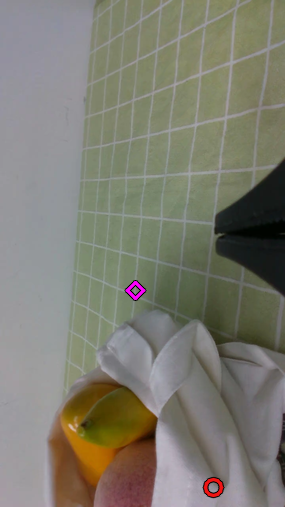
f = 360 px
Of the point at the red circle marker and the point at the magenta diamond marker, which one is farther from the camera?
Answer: the point at the magenta diamond marker
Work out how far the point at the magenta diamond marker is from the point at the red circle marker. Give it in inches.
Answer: 11.7 inches
